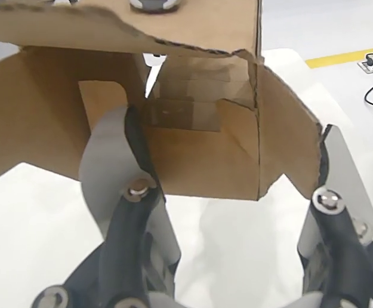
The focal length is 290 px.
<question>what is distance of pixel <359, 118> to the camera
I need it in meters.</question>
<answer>1.189m</answer>
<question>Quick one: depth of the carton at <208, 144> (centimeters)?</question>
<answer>12.8cm</answer>
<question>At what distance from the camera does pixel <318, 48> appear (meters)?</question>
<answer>1.664m</answer>
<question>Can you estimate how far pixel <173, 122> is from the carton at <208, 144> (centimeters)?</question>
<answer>1.9cm</answer>
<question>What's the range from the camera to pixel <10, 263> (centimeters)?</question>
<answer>35.7cm</answer>
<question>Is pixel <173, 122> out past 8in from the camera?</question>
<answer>no</answer>
